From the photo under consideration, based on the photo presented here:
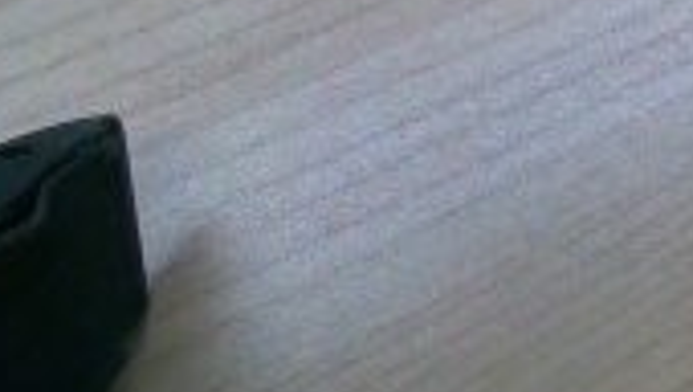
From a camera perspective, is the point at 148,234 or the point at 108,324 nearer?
the point at 108,324

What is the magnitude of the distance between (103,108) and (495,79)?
0.048 metres

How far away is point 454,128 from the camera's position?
106 mm

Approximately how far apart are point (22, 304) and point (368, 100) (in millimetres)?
49

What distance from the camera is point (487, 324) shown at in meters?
0.098

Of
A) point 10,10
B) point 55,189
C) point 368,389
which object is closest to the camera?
point 55,189

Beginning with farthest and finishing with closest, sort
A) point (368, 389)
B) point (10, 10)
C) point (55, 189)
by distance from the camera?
point (10, 10), point (368, 389), point (55, 189)

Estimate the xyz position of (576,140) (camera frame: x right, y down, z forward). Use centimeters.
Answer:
(2.8, -0.7, 10.4)

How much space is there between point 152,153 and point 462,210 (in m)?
0.038

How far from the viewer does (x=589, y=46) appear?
0.107 meters

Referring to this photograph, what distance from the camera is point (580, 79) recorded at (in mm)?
106

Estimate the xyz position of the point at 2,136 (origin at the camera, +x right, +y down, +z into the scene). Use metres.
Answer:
(-0.041, -0.008, 0.113)

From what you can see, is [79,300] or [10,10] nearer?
[79,300]

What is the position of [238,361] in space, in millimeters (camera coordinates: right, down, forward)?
(-11, 17, 101)

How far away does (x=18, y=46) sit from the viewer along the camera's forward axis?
4.62 inches

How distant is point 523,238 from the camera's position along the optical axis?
101mm

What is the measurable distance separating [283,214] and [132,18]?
0.112 feet

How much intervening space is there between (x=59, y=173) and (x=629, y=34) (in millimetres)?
69

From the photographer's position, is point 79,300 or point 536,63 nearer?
point 79,300

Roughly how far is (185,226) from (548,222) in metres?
0.042

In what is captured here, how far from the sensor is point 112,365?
9.3 centimetres

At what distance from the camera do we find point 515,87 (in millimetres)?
107

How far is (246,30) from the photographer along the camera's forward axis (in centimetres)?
11.4
